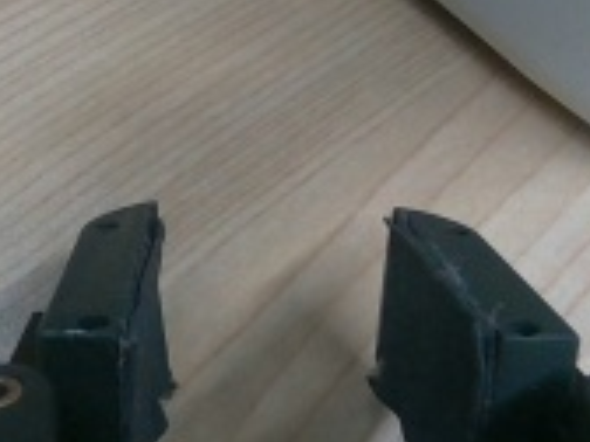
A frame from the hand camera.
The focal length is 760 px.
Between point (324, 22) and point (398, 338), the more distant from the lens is point (324, 22).
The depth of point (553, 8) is 0.127 meters.
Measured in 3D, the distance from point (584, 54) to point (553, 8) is 0.009 meters.
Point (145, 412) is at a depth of 0.077 meters.
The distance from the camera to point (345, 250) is 0.121 meters.
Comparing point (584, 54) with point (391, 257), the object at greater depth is point (584, 54).
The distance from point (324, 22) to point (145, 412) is 0.089 meters.
